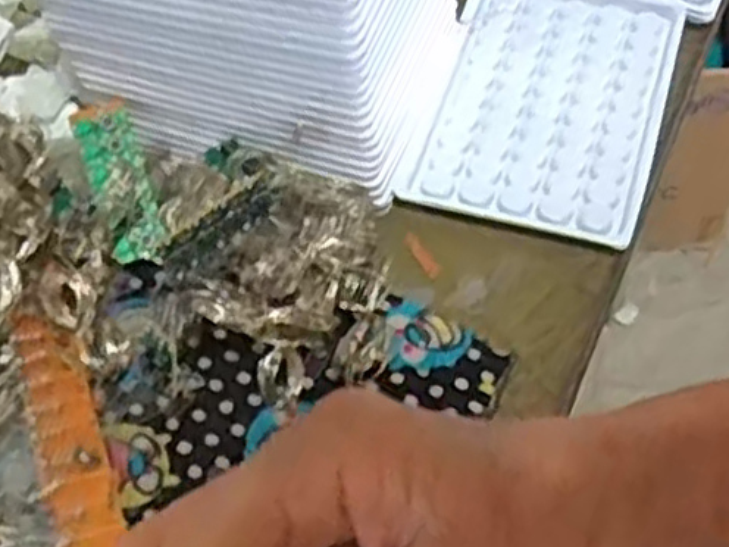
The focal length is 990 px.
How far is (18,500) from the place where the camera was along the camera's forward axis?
33.9 cm

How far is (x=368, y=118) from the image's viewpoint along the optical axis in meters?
0.357

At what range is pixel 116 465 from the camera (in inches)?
13.67

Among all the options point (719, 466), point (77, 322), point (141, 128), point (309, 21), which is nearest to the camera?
point (719, 466)

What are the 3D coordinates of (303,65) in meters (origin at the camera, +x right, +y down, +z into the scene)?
(-0.021, -0.073, 0.347)

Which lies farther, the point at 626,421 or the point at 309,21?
the point at 309,21

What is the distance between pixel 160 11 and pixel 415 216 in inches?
4.81

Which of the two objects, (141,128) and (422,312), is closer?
(422,312)

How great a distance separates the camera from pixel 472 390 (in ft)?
1.138

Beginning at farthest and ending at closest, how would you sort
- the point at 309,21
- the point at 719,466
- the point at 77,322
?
1. the point at 77,322
2. the point at 309,21
3. the point at 719,466

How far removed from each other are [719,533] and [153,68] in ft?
0.835

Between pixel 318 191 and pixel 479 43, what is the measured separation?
0.381ft

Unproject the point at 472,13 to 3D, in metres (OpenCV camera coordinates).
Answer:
(0.048, -0.116, 0.438)

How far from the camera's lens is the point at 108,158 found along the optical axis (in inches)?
15.15

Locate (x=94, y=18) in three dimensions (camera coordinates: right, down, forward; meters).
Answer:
(-0.098, -0.093, 0.364)

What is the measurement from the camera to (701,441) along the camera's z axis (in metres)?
0.254

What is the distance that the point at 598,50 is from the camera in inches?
16.58

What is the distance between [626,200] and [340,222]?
0.371ft

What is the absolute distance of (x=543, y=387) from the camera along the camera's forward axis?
35.6 cm

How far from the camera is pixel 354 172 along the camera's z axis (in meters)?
0.380

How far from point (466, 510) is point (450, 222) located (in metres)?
0.181

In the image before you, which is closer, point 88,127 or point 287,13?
point 287,13
